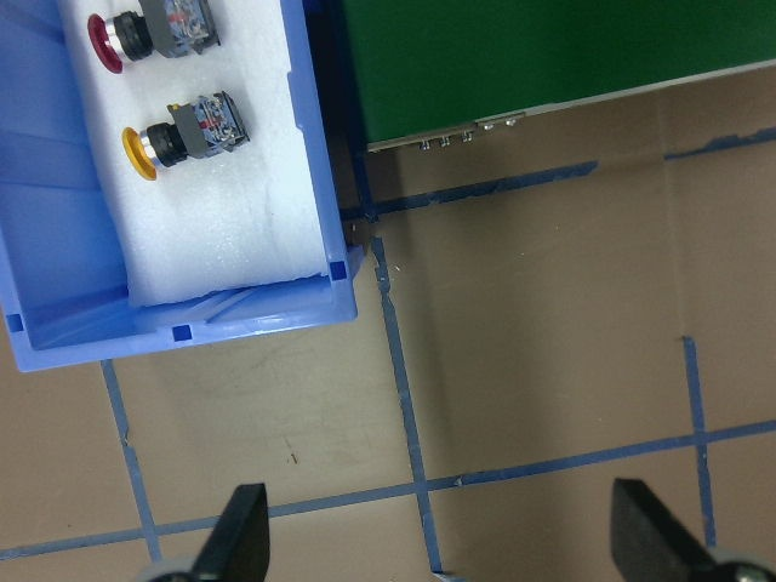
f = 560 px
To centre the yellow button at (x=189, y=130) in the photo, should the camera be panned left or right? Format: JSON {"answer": "left"}
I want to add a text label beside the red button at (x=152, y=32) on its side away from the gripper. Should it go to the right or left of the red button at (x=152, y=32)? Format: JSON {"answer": "left"}
